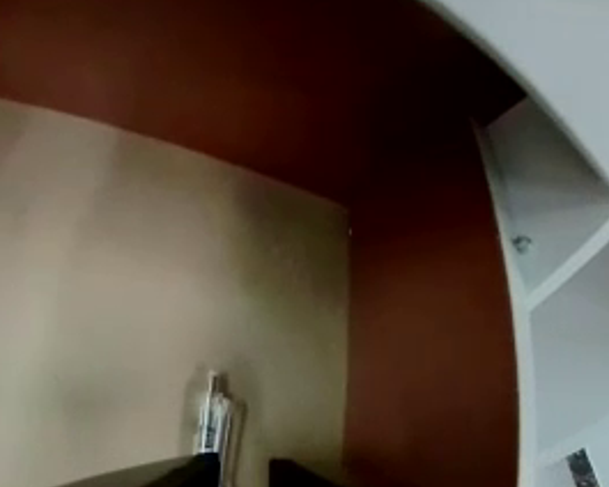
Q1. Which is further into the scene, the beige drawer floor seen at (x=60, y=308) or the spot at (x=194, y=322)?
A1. the spot at (x=194, y=322)

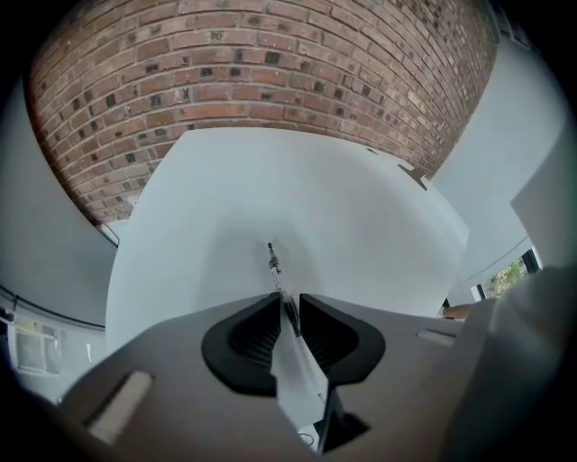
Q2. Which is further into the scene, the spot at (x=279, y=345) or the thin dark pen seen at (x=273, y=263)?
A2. the thin dark pen seen at (x=273, y=263)

